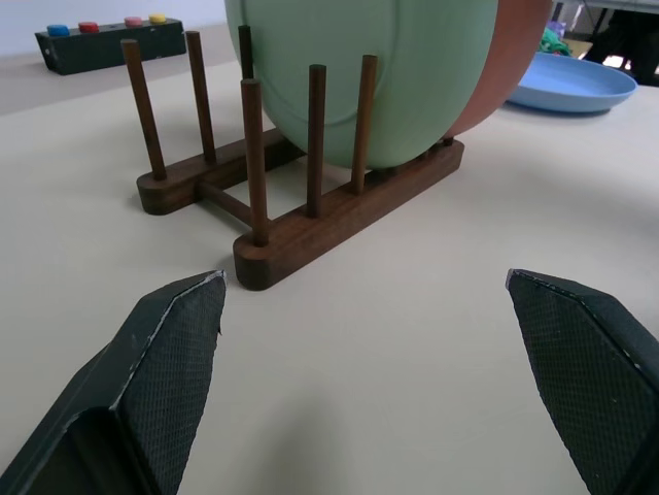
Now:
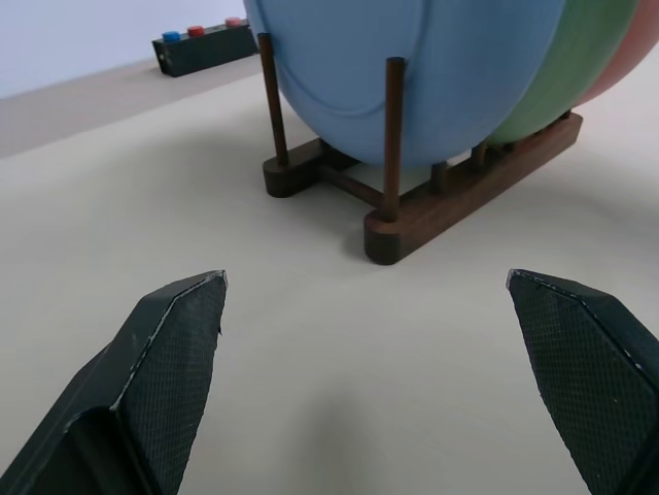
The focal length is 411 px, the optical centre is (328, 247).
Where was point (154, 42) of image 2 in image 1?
[38, 35]
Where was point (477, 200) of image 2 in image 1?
[362, 221]
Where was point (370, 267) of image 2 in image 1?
[249, 289]
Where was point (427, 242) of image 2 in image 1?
[310, 263]
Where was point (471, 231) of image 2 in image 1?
[354, 251]
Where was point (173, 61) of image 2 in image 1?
[61, 57]
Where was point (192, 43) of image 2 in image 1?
[83, 40]
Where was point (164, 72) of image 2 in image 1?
[50, 69]
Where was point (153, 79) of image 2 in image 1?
[37, 76]
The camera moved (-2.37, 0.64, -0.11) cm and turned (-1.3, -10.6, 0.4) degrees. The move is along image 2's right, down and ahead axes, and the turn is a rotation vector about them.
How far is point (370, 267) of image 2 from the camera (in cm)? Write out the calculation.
Match in image 1: (249, 289)
Lens distortion: small
With the camera's turn undone = (249, 289) rotated by (1.3, 10.6, -0.4) degrees = (326, 279)
Shift in x = 326 - 370 = -44 px
Pixels from centre = 326 - 328 = -2 px
Depth = (focal length * move right - pixels from centre * move ahead) / shift = (411 * (-2.37) - (-2) * (-0.11)) / (-44) = (-974.07 - 0.22) / (-44) = -974.29 / (-44) = 22.1 cm
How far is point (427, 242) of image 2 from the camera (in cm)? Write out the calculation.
Match in image 1: (310, 263)
Lens distortion: small
With the camera's turn undone = (310, 263) rotated by (1.3, 10.6, -0.4) degrees = (387, 254)
Shift in x = 387 - 427 = -40 px
Pixels from centre = 387 - 328 = 59 px
Depth = (focal length * move right - pixels from centre * move ahead) / shift = (411 * (-2.37) - 59 * (-0.11)) / (-40) = (-974.07 - (-6.49)) / (-40) = -967.58 / (-40) = 24.2 cm
